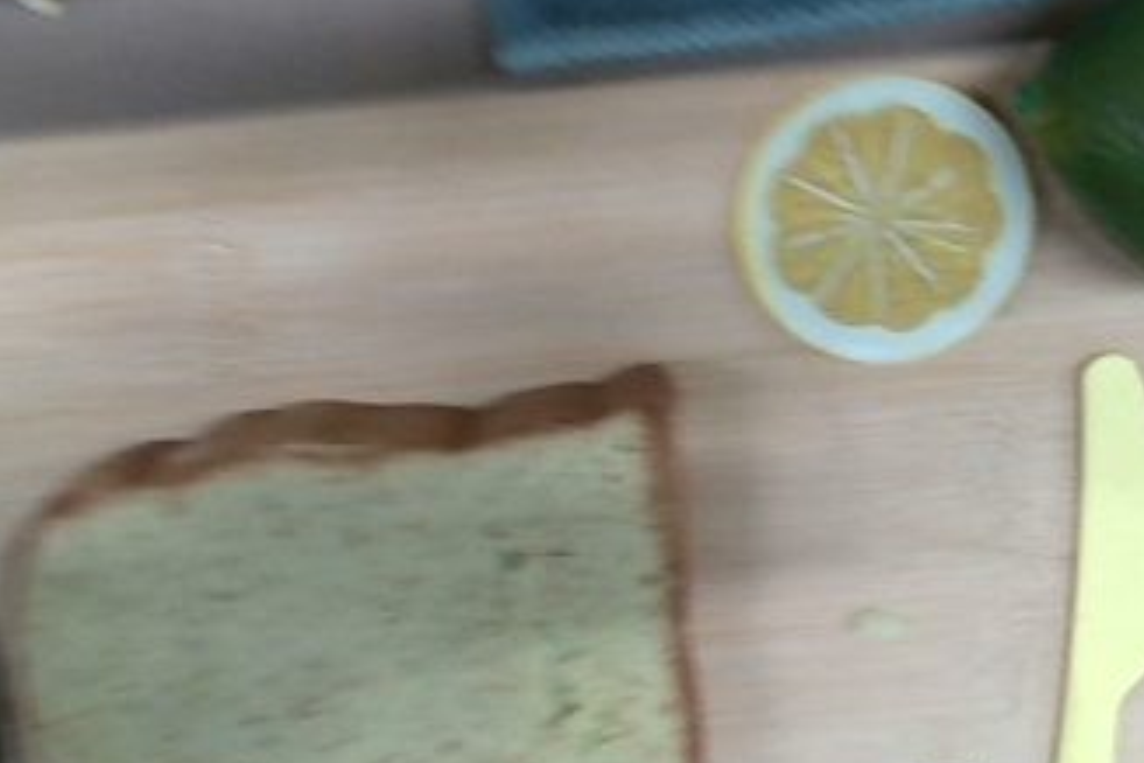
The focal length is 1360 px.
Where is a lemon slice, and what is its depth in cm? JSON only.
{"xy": [886, 215], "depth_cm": 26.8}
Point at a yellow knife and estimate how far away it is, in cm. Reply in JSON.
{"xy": [1128, 516], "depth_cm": 28.9}
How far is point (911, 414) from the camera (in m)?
0.28
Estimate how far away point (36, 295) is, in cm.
27.6
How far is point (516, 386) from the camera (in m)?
0.28
